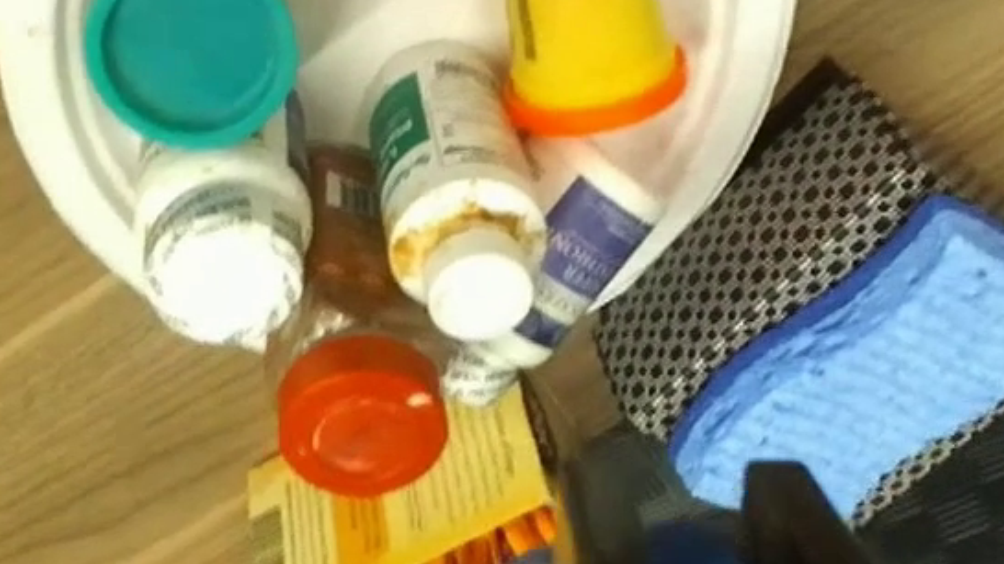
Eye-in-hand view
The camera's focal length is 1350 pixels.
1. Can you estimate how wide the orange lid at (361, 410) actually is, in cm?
About 4.3cm, judging by the image.
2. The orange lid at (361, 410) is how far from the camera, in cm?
The orange lid at (361, 410) sits about 34.3cm away.
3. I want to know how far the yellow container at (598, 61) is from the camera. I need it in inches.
I'd estimate 13.9in.
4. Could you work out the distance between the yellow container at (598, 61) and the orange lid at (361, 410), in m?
That's roughly 0.110m.
